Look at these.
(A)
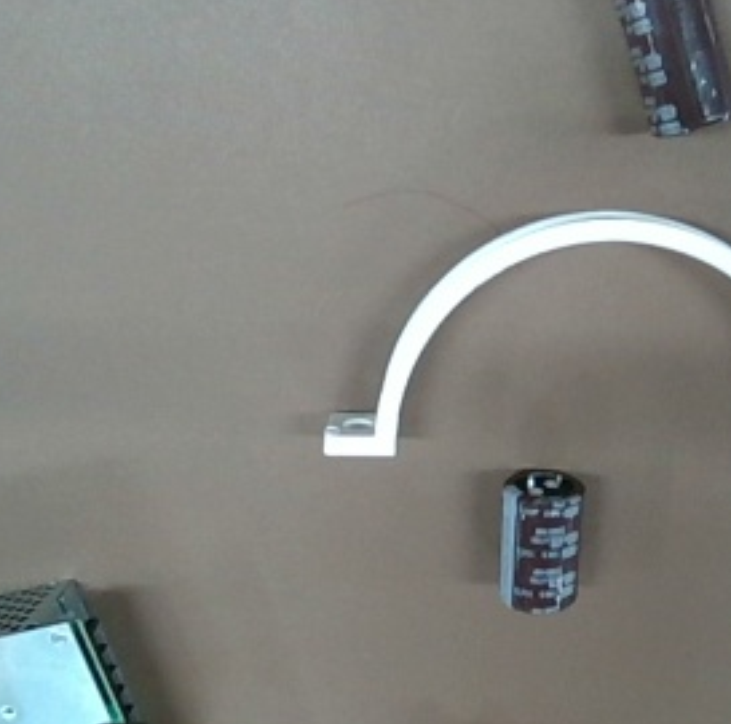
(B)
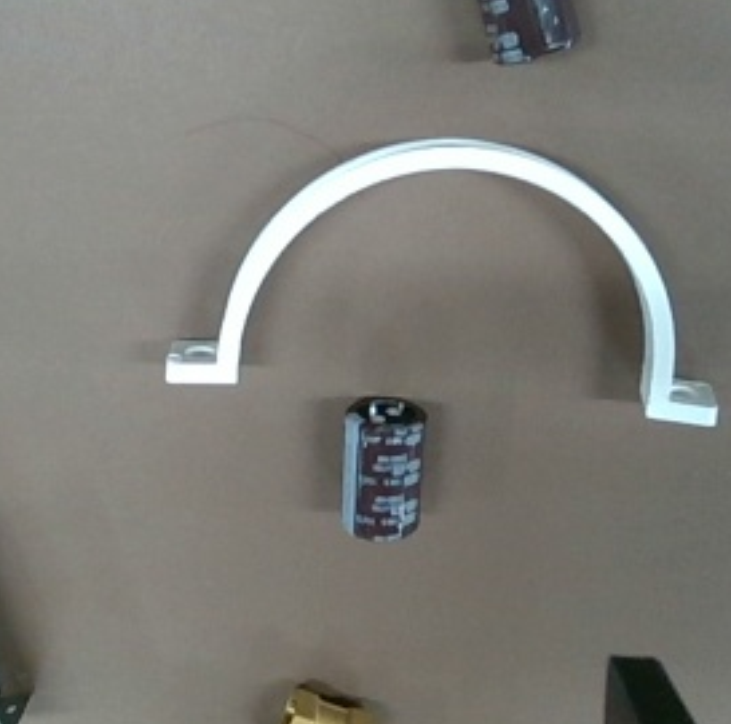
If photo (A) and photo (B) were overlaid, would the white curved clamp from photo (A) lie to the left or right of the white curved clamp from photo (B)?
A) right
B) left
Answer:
A
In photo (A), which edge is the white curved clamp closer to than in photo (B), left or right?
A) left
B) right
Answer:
B
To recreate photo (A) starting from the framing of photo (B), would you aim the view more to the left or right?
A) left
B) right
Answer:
A
